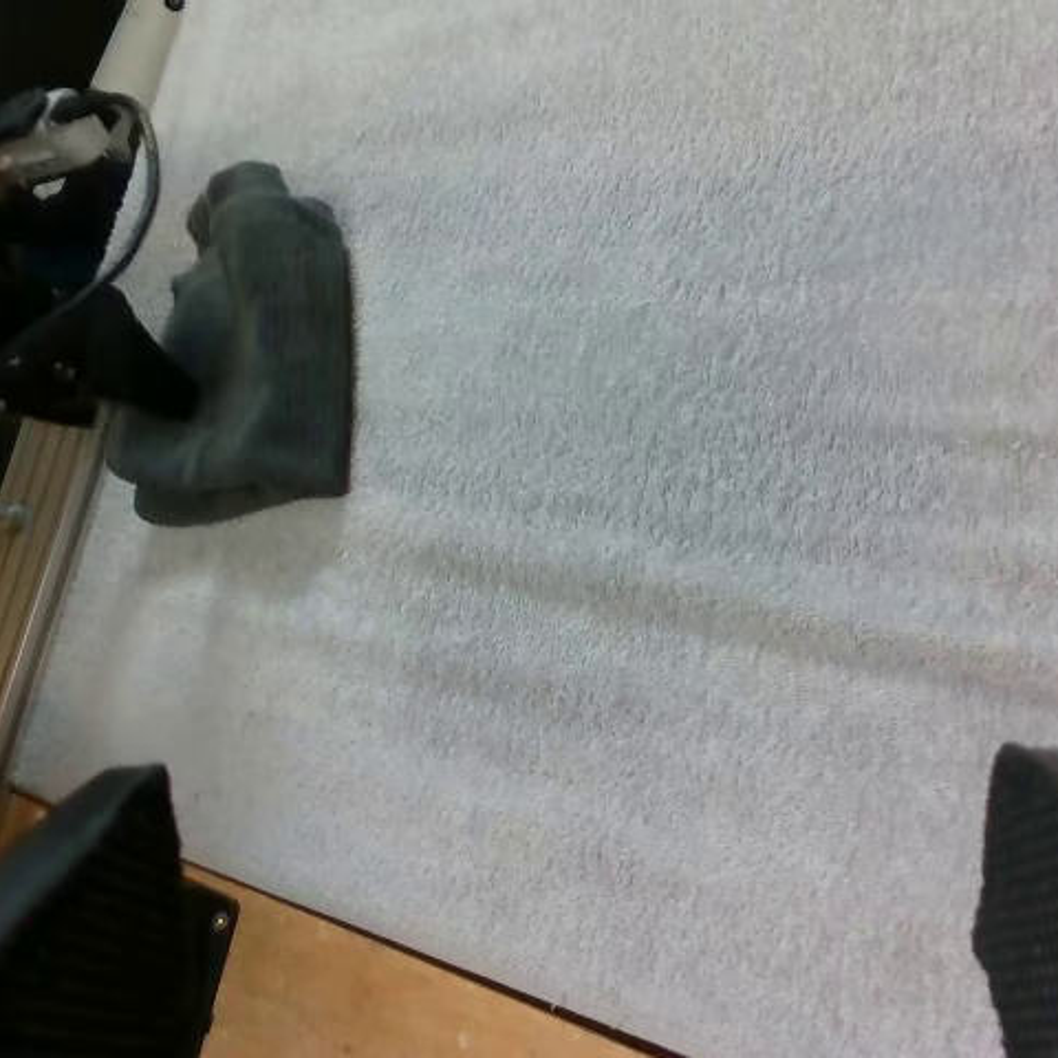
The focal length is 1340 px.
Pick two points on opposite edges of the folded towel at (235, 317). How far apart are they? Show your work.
Actual size ≈ 16.6 cm
Edge pixels: (226, 517), (242, 163)
Apparent size = √((242 − 226)² + (517 − 163)²) = 354 px
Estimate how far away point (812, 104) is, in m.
0.428
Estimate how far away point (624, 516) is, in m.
0.438
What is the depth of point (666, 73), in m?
0.470
